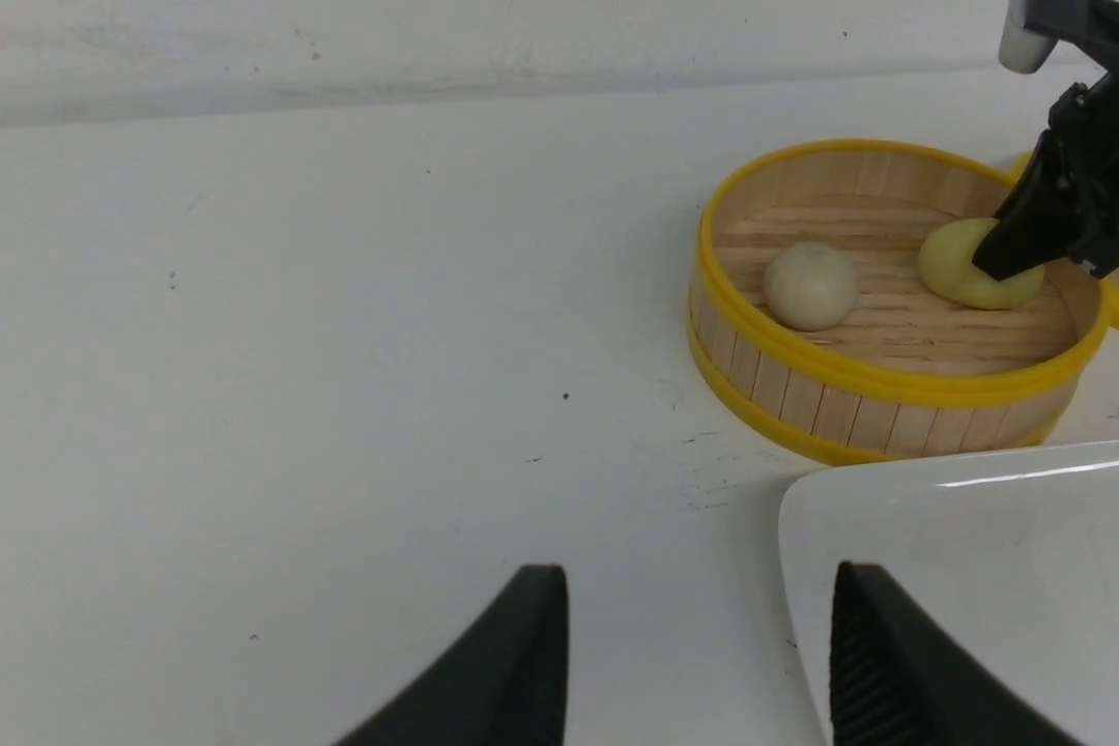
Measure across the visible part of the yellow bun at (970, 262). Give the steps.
True span: about 6.1 cm
Edge pixels: (939, 229), (1012, 306)
Span in pixels = sqrt((1012 - 939)^2 + (306 - 229)^2) = 106 px
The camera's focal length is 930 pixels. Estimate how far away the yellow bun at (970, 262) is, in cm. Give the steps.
Distance = focal length * true span / span in pixels = 930 * 6.1 / 106 = 53.5 cm
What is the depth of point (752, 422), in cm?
49.6
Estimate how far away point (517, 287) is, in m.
0.57
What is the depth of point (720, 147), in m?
0.70
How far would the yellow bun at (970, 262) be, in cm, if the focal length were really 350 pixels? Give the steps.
Distance = focal length * true span / span in pixels = 350 * 6.1 / 106 = 20.1 cm
